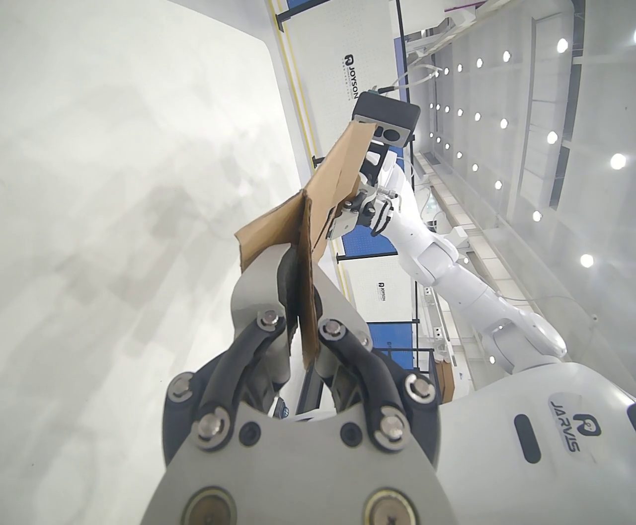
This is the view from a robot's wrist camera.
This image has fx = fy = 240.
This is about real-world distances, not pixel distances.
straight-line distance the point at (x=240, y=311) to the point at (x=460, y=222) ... 676 centimeters
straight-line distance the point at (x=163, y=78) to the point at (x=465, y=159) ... 731 centimeters
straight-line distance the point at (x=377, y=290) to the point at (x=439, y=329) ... 219 centimeters
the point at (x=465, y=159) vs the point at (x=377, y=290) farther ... the point at (x=465, y=159)
